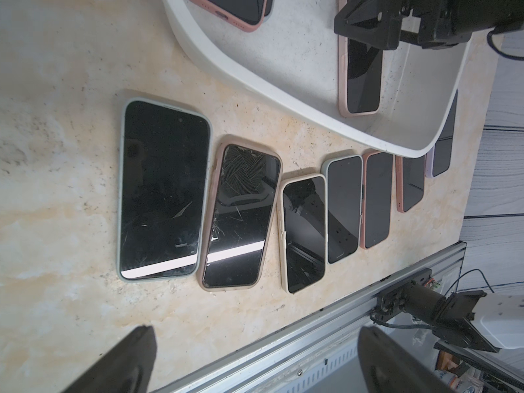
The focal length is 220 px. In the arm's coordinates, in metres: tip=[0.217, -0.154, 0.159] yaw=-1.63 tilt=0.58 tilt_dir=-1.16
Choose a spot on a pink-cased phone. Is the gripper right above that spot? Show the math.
Pink-cased phone: pixel (234, 21)
Spot straight below the gripper: (175, 233)
Gap right in the image ~ 0.059 m
Gap up in the image ~ 0.176 m
Image right, in the arm's axes = (cos(yaw), sin(yaw)) = (cos(-1.63), sin(-1.63)) = (-0.059, -0.998)
Image up, in the arm's axes = (-sin(yaw), cos(yaw)) = (0.998, -0.059)
Move = gap right * image right + gap up * image up = 0.059 * (-0.059, -0.998) + 0.176 * (0.998, -0.059) = (0.172, -0.069) m
New position = tip + move = (0.217, -0.154) + (0.172, -0.069) = (0.389, -0.223) m
Length of the move = sqrt(0.172**2 + (-0.069)**2) = 0.185 m
Lined up (within 0.02 m)? 0.185 >= 0.02, so no
